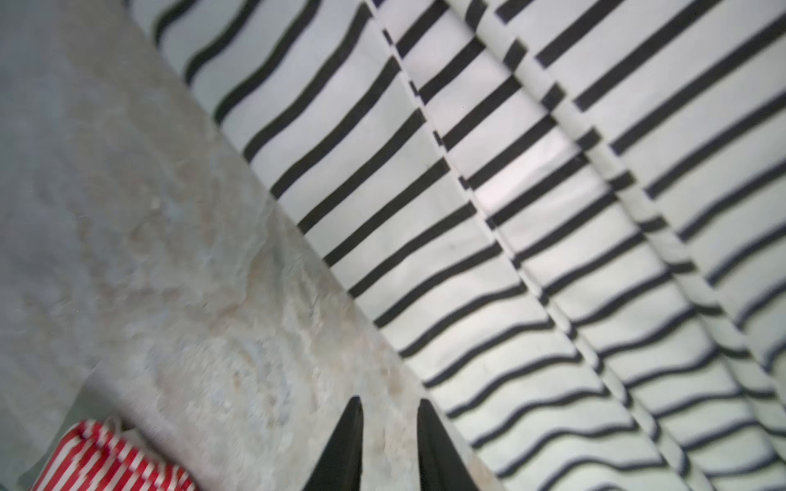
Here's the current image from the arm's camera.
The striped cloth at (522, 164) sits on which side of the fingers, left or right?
right
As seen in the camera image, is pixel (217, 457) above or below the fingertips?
below
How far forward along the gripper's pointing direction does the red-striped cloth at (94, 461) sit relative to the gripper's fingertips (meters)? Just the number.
0.044
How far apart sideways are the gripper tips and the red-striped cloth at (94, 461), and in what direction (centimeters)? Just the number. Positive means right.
-19.0
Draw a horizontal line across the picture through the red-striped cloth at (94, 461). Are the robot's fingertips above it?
yes
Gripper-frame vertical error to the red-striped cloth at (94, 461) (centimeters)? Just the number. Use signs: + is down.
10.6
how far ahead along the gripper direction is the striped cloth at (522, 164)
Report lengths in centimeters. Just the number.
4.8
